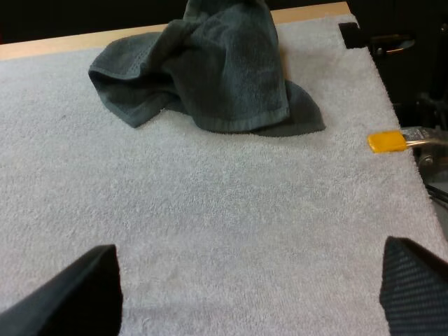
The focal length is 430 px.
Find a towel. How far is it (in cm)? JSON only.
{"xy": [212, 66], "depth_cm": 52.0}
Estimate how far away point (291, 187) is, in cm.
42.0
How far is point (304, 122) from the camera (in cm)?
47.2
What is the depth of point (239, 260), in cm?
37.2
